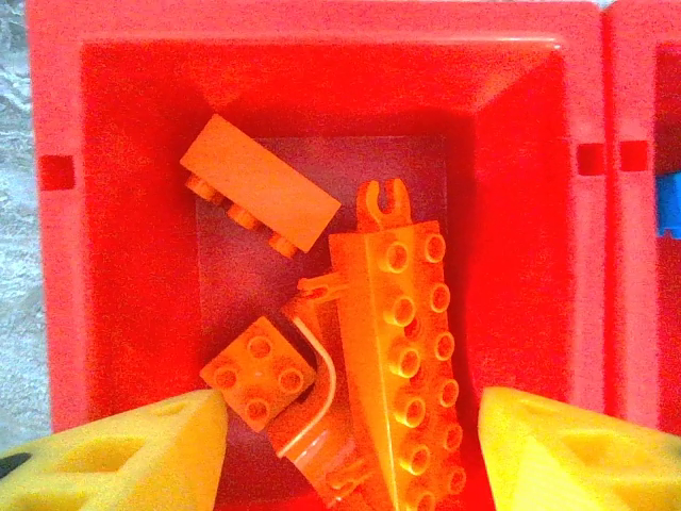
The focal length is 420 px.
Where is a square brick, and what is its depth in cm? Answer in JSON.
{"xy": [259, 375], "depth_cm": 15.0}
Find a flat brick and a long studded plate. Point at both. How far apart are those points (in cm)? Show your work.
Flat brick: at (259, 197), depth ≈ 12.2 cm
Long studded plate: at (402, 351), depth ≈ 12.1 cm
Offset across the image ≈ 6.1 cm
Depth offset = 12.2 - 12.1 = 0.1 cm
Distance = √(offset across the image² + depth offset²) = √(6.1² + 0.1²) = 6.1 cm
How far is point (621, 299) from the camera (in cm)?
9.1
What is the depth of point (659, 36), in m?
0.091
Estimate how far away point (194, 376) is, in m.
0.144
